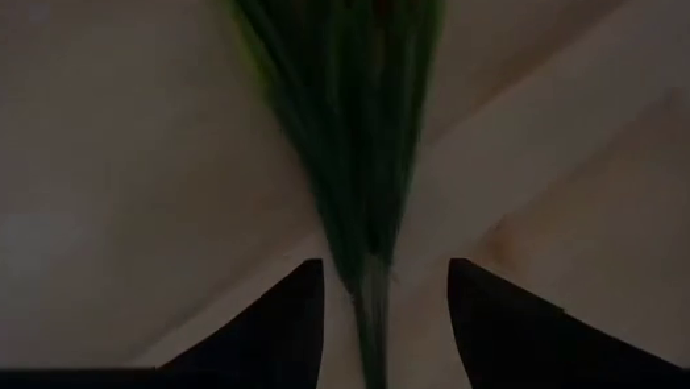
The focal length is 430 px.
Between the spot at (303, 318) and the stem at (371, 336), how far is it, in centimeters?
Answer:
10.0 cm.
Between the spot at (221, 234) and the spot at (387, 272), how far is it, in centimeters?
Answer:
6.5 cm.
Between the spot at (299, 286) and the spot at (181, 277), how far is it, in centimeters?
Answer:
8.3 cm.
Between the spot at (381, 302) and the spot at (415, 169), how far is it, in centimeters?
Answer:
5.5 cm.
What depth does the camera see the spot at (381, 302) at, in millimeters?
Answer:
170 mm.
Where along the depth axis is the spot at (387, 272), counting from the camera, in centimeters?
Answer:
16.9 cm.
